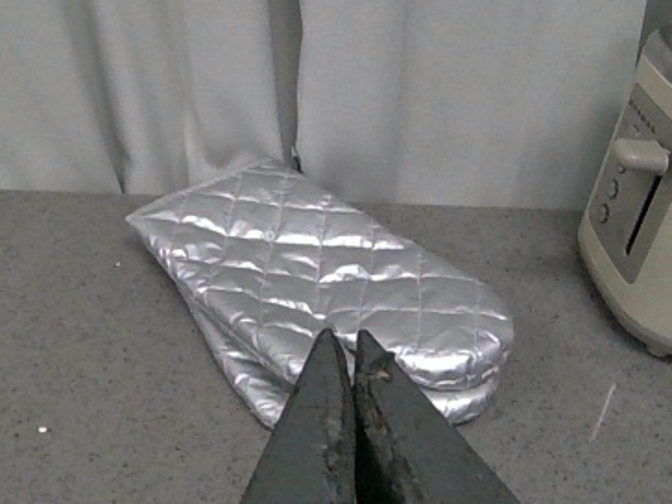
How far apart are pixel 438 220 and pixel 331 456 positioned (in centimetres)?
58.3

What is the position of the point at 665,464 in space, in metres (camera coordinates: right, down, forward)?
(0.193, 0.124, 0.458)

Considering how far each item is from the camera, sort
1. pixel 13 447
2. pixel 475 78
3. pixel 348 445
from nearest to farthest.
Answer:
pixel 348 445, pixel 13 447, pixel 475 78

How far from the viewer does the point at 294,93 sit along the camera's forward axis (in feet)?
1.962

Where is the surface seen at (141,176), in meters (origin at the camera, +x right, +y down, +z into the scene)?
(-0.172, -0.067, 0.637)

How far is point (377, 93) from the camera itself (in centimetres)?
58.3

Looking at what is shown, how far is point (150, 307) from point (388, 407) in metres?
0.462

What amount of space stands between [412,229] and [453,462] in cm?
56.3

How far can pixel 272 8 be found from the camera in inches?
21.70

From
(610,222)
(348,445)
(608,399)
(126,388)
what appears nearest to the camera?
(348,445)

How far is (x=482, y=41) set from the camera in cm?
57.6

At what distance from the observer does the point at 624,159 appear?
0.469 metres

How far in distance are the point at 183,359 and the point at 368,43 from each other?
0.268 metres

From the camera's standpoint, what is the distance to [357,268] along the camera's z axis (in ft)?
1.712

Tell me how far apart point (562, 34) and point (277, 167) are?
243 millimetres

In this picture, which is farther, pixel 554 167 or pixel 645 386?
pixel 554 167

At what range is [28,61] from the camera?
0.556 m

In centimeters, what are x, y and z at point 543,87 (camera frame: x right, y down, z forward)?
(16.3, -13.0, 59.5)

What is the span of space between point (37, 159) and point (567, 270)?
450 millimetres

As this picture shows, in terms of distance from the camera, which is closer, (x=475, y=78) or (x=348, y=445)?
(x=348, y=445)

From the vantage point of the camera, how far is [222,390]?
46.7 centimetres

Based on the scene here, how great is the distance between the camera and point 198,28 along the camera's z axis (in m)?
0.540

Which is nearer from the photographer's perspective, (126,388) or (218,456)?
(218,456)
